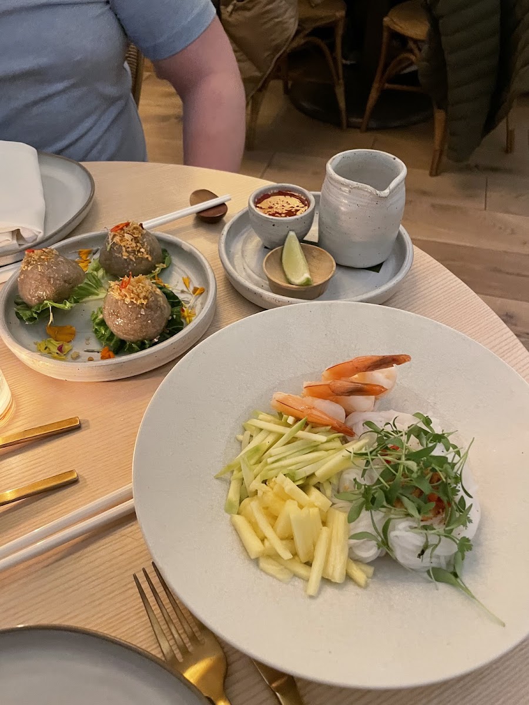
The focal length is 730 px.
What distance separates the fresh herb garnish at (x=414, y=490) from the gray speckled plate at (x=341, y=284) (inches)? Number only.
9.6
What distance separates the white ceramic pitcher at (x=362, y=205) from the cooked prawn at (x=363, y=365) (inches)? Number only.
6.8
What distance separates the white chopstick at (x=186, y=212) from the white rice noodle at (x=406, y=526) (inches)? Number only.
14.3
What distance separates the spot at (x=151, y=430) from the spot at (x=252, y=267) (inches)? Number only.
9.0
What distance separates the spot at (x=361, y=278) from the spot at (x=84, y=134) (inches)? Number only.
13.7
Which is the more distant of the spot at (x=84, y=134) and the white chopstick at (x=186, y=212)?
spot at (x=84, y=134)
